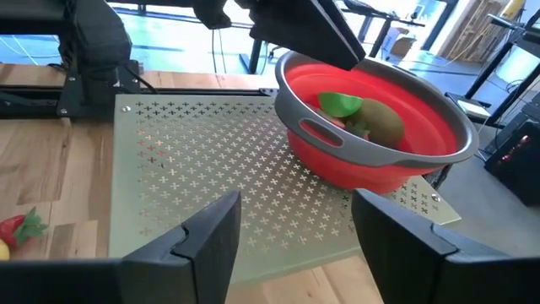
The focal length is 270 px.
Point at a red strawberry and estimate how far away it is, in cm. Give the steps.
Pixel: (23, 227)
Edges: (15, 216), (27, 239)
Size in pixels = √((27 − 15)² + (239 − 216)²) = 26 px
Physical size ≈ 2.7 cm
Depth = focal length × physical size ÷ size in pixels = 270 × 2.7 ÷ 26 = 28.0 cm
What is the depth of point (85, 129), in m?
0.45
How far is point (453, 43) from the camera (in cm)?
458.0
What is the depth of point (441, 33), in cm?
452.9
